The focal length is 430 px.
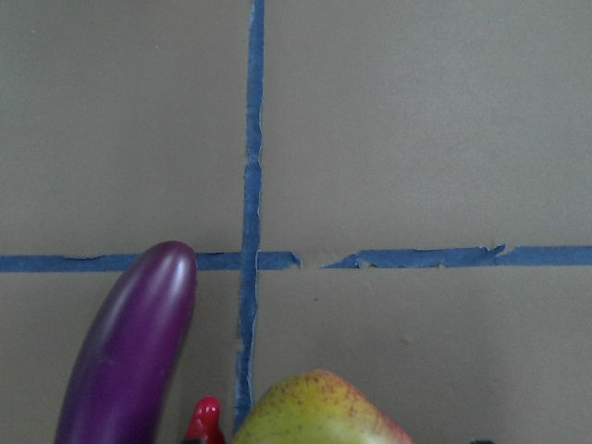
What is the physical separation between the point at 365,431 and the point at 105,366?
0.12 metres

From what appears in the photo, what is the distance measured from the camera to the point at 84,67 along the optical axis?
0.948 feet

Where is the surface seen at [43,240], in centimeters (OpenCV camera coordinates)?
(-15.0, 1.2, 25.3)

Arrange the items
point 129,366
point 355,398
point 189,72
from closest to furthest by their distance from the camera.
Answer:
point 355,398, point 129,366, point 189,72

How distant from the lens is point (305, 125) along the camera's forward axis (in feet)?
0.84

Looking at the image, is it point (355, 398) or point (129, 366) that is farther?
point (129, 366)

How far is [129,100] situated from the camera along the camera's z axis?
277mm

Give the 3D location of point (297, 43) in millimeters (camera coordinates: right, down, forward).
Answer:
(0, -115, 276)

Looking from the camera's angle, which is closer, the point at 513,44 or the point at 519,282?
the point at 519,282

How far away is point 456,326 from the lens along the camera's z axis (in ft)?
0.70

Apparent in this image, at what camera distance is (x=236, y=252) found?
23.9 cm

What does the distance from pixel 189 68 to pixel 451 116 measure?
168 millimetres

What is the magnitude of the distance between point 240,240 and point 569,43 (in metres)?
0.23

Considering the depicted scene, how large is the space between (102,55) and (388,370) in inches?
10.62

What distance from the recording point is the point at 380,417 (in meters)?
0.15

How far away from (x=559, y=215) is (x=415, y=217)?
0.244 ft

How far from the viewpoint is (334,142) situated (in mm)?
252

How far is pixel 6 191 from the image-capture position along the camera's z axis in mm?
266

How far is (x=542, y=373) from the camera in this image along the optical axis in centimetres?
20.4

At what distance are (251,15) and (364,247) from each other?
0.18 m

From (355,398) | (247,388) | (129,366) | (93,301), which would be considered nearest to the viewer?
(355,398)

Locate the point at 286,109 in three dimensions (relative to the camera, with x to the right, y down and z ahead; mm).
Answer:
(-7, -68, 262)

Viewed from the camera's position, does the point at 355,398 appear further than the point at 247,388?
No
